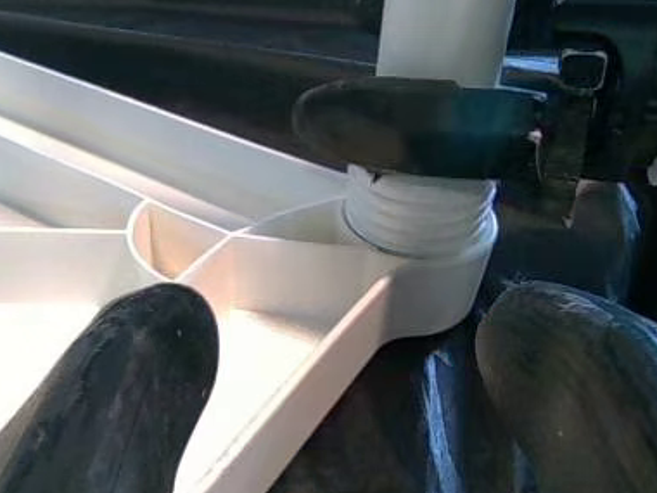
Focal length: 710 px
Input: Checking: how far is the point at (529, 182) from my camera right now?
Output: The point at (529, 182) appears at a camera distance of 21.0 centimetres.
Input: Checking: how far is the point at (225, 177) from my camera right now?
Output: The point at (225, 177) appears at a camera distance of 26.1 centimetres.
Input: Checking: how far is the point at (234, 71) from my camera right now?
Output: The point at (234, 71) appears at a camera distance of 36.0 centimetres.
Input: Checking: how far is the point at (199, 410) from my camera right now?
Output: The point at (199, 410) appears at a camera distance of 9.4 centimetres.
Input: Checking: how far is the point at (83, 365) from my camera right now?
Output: The point at (83, 365) appears at a camera distance of 7.2 centimetres.
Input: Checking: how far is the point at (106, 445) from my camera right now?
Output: The point at (106, 445) appears at a camera distance of 6.4 centimetres.
